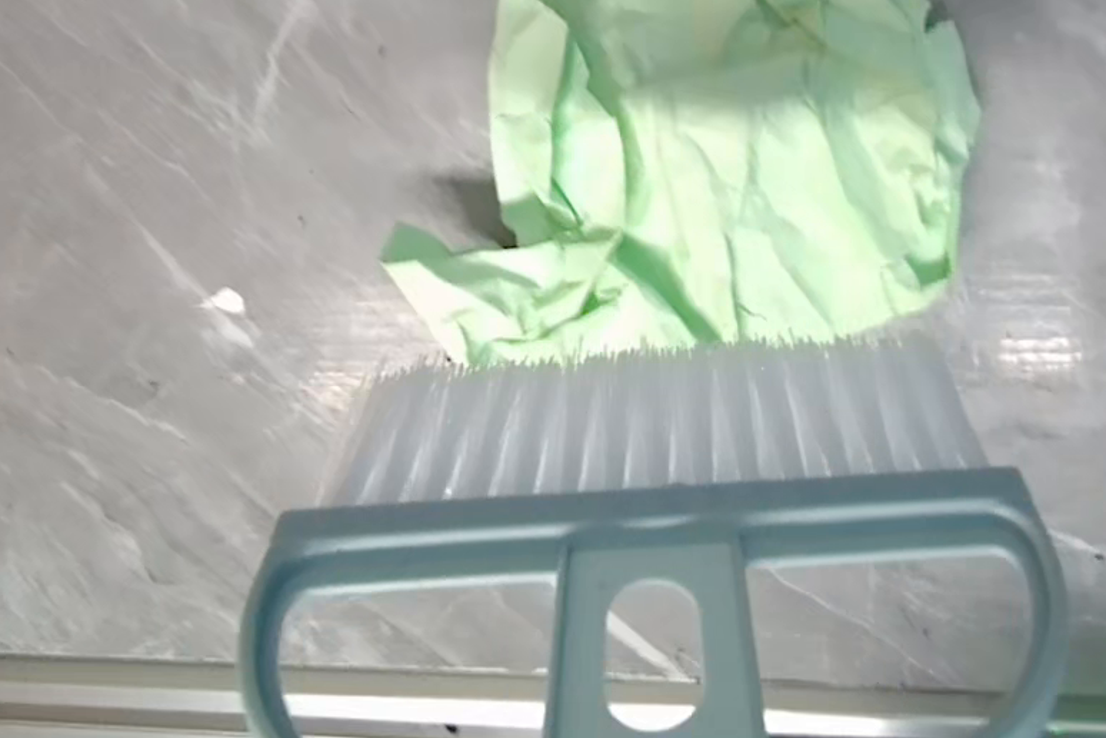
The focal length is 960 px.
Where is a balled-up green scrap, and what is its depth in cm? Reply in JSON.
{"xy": [735, 106], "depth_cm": 22.1}
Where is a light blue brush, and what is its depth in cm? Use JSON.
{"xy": [610, 475], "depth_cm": 12.0}
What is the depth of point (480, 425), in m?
0.129
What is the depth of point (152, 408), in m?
0.297
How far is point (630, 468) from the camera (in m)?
0.122
